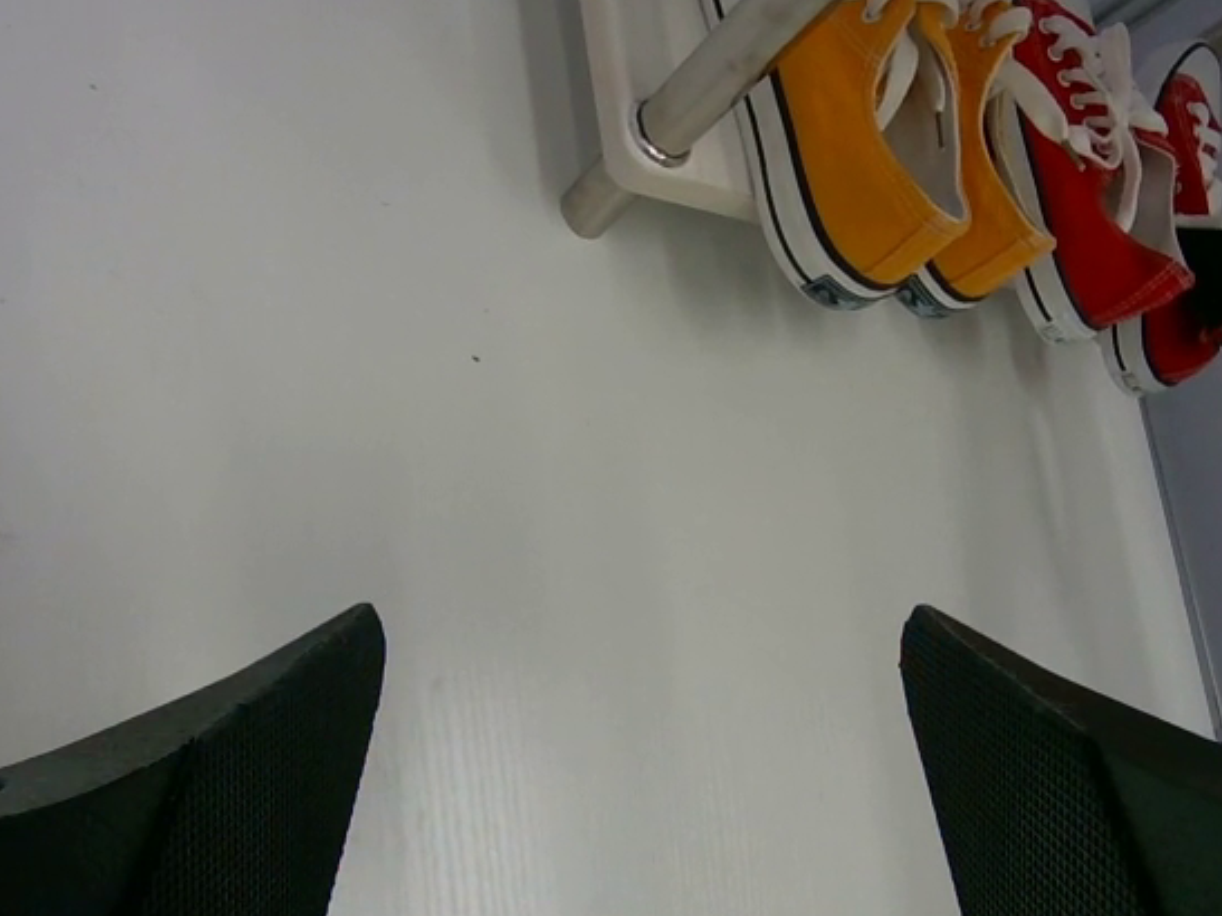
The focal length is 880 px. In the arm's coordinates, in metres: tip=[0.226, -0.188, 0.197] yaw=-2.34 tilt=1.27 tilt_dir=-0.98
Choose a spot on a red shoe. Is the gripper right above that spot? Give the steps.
Red shoe: pixel (1057, 184)
Going straight down, the gripper lands at: (339, 731)
Offset right in the picture ≈ 0.314 m
Offset up in the picture ≈ 0.297 m
Picture right, in the arm's axes = (cos(yaw), sin(yaw)) = (cos(-2.34), sin(-2.34)) = (-0.696, -0.718)
Picture up, in the arm's axes = (-sin(yaw), cos(yaw)) = (0.718, -0.696)
Move = offset right × picture right + offset up × picture up = 0.314 × (-0.696, -0.718) + 0.297 × (0.718, -0.696) = (-0.005, -0.432) m
Goal = tip + move = (0.226, -0.188) + (-0.005, -0.432) = (0.221, -0.620) m
Distance to move = √((-0.005)² + (-0.432)²) = 0.432 m
Lined up (within 0.02 m)? 0.432 ≥ 0.02, so no
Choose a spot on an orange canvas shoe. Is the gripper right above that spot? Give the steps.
Orange canvas shoe: pixel (854, 173)
Going straight down, the gripper lands at: (339, 731)
Offset right in the picture ≈ 0.138 m
Offset up in the picture ≈ 0.209 m
Picture right, in the arm's axes = (cos(yaw), sin(yaw)) = (cos(-2.34), sin(-2.34)) = (-0.696, -0.718)
Picture up, in the arm's axes = (-sin(yaw), cos(yaw)) = (0.718, -0.696)
Move = offset right × picture right + offset up × picture up = 0.138 × (-0.696, -0.718) + 0.209 × (0.718, -0.696) = (0.054, -0.245) m
Goal = tip + move = (0.226, -0.188) + (0.054, -0.245) = (0.280, -0.433) m
Distance to move = √(0.054² + (-0.245)²) = 0.251 m
Lined up (within 0.02 m)? 0.251 ≥ 0.02, so no
